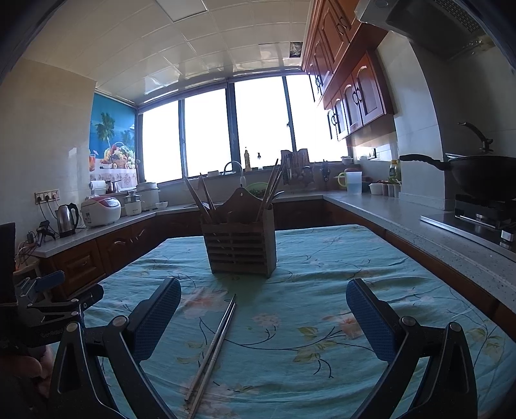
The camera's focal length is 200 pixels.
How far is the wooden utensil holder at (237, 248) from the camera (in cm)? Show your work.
True span ≈ 14.9 cm
Edge pixels: (207, 255), (275, 239)
Apparent span = √((275 − 207)² + (255 − 239)²) = 70 px
Distance from the camera = focal length × true span ÷ apparent span = 200 × 14.9 ÷ 70 = 42.6 cm
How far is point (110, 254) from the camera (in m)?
0.979
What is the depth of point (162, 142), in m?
2.196
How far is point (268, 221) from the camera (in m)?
0.383
